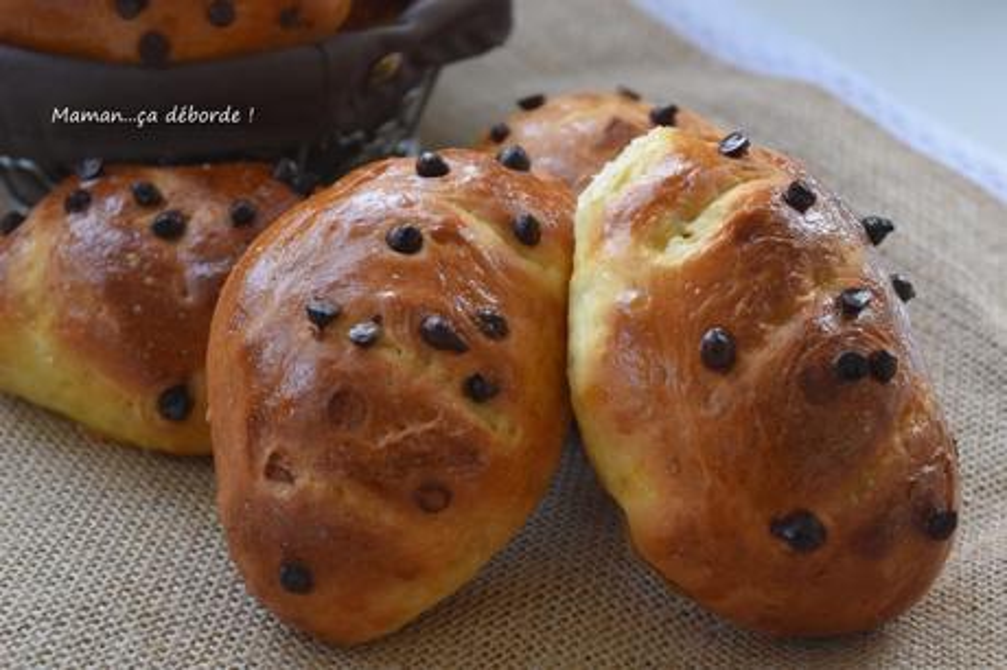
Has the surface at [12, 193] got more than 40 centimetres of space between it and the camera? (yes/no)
yes

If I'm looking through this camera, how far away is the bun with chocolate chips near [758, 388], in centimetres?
42.3 centimetres

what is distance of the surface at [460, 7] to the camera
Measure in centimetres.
54.7 centimetres

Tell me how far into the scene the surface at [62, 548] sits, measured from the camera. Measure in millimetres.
467 millimetres

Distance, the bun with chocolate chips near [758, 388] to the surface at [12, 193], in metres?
0.226 metres

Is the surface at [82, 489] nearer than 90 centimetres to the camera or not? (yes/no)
yes

